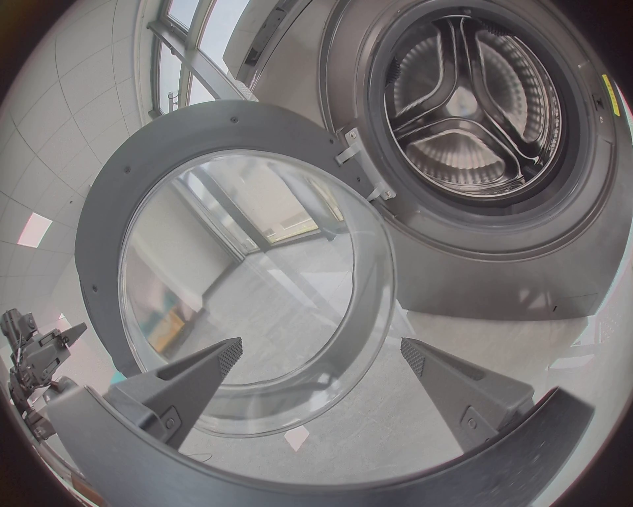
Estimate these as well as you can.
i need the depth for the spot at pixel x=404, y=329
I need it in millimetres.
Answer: approx. 476 mm
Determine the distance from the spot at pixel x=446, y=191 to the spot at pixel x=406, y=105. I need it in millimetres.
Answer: approx. 300 mm
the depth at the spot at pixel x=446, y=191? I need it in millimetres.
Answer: approx. 257 mm
